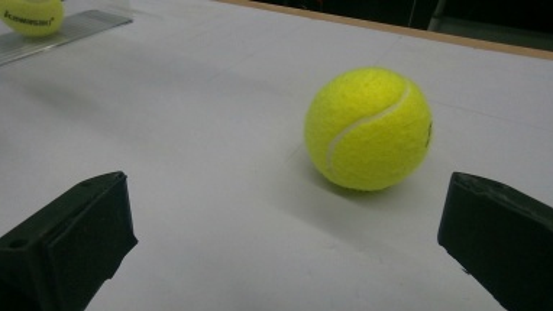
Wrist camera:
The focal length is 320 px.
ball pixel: (x=366, y=129)
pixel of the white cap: Not in this picture
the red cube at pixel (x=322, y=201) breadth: No red cube visible
